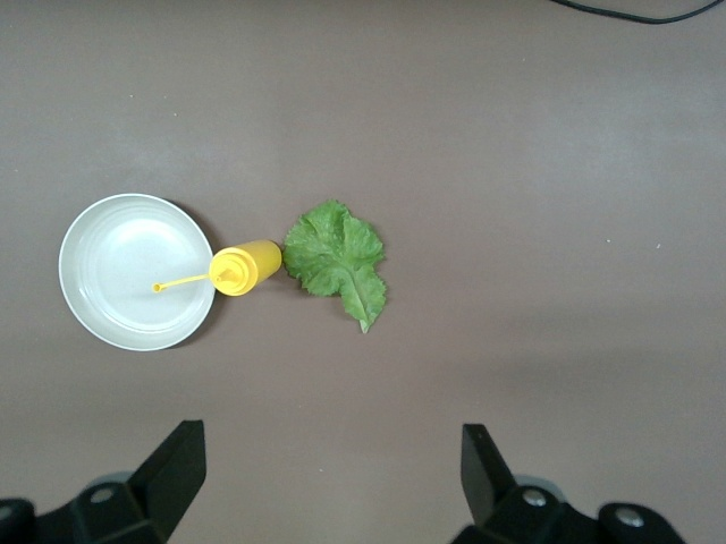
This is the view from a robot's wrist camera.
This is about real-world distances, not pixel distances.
- range the point at column 40, row 311 to the point at column 387, row 119: 52 centimetres.
- the point at column 682, row 258 / the point at column 263, row 99 distance: 57 centimetres.
- the point at column 40, row 311 camera depth: 58 centimetres.
- real distance the point at column 477, row 204 to the point at column 59, row 184: 53 centimetres.
- distance camera to the point at column 477, row 204: 55 centimetres.
- the point at column 263, row 99 depth (from camera): 54 centimetres.
